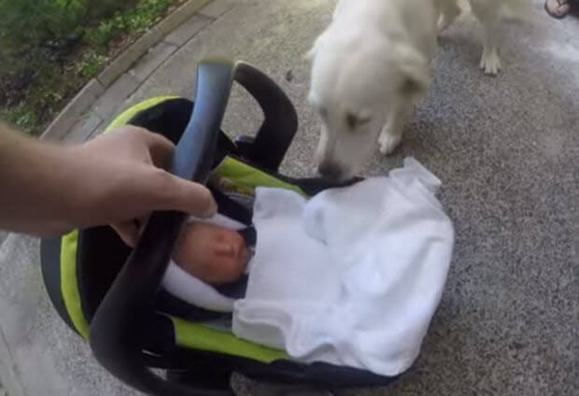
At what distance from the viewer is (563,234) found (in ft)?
4.56

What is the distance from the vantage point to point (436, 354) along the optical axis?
1.24m

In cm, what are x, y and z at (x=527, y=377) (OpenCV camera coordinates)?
(49, 37, 119)

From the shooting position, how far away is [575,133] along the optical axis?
1586mm

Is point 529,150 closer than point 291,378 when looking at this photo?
No

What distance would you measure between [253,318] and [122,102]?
3.80 ft

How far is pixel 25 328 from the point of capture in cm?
149

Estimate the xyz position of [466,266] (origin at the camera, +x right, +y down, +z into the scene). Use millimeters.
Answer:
(422, 164, 1365)

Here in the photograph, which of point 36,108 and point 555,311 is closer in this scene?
point 555,311

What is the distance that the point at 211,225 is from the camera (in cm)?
111

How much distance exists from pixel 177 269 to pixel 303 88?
93 cm

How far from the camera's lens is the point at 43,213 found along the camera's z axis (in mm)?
693

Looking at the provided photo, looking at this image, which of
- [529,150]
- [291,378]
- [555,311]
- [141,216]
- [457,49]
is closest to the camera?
[141,216]

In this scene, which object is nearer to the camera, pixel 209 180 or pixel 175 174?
pixel 175 174

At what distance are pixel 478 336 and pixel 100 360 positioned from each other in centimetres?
81

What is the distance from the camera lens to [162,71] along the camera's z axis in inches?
79.2

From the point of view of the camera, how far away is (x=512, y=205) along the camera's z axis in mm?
1459

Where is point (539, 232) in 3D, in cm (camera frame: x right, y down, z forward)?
(61, 8, 140)

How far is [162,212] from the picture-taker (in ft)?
2.79

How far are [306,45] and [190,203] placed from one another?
1.27 m

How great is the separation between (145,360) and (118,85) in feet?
4.21

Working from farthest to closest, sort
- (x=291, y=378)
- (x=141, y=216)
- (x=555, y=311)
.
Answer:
1. (x=555, y=311)
2. (x=291, y=378)
3. (x=141, y=216)

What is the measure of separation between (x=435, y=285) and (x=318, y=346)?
0.25 metres
